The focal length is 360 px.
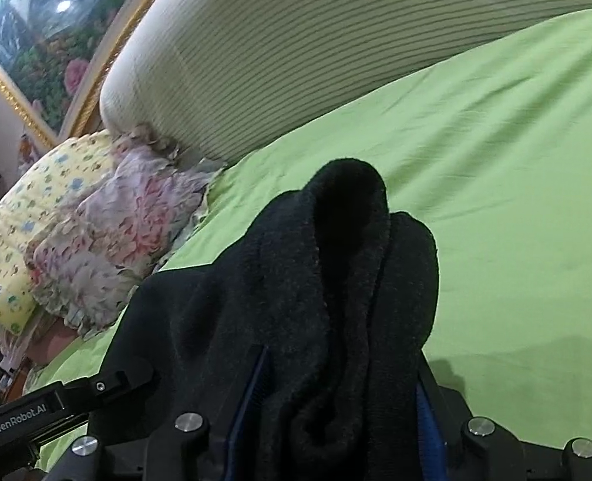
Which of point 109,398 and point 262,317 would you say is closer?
point 262,317

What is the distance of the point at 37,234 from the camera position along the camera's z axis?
24.65 inches

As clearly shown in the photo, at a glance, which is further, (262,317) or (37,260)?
(37,260)

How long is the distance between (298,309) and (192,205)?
1.989 feet

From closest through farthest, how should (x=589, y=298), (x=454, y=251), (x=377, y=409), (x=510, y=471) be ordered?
(x=510, y=471)
(x=377, y=409)
(x=589, y=298)
(x=454, y=251)

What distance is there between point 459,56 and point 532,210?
11.13 inches

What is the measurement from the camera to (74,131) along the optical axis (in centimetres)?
114.5

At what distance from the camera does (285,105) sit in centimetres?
55.5

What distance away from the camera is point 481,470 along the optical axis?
0.06 meters

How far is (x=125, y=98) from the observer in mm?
663

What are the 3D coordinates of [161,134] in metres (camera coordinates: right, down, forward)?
(-0.287, -0.225, 0.706)

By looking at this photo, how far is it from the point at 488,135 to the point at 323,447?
1.002ft

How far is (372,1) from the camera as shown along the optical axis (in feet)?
1.26

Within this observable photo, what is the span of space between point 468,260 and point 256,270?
6.76 inches

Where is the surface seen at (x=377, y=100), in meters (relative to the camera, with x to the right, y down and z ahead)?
(0.106, -0.190, 0.454)

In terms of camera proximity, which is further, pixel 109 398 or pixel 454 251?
pixel 454 251

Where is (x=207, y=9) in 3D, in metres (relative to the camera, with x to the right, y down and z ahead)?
(-0.146, -0.355, 0.464)

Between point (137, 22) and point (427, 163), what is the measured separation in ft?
2.70

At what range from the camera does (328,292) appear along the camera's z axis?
113 mm

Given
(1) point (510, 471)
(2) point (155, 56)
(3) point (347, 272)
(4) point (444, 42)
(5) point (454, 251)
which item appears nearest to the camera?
(1) point (510, 471)

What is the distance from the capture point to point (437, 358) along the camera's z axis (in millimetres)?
202

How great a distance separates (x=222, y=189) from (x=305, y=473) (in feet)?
1.97

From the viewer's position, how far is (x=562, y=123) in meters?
0.24
